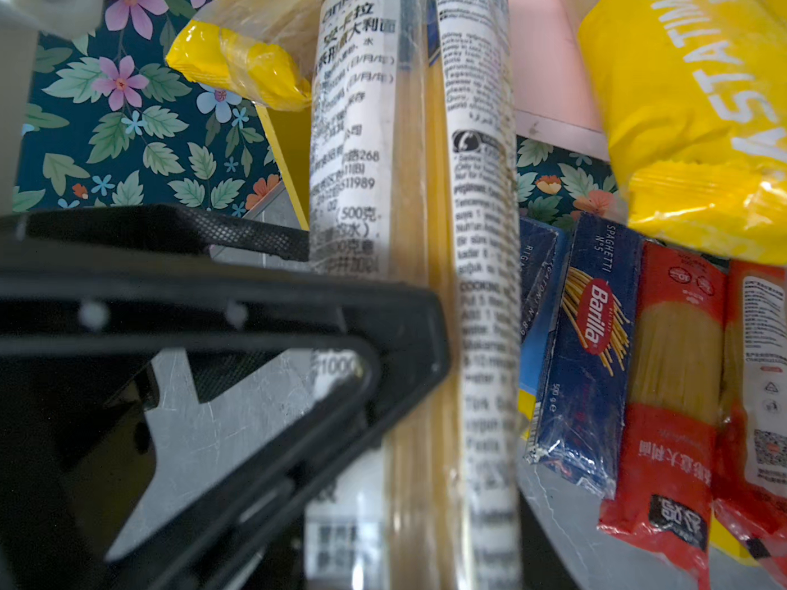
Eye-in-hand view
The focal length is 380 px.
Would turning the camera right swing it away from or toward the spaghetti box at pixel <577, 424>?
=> toward
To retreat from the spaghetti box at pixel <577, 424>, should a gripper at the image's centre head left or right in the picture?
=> left
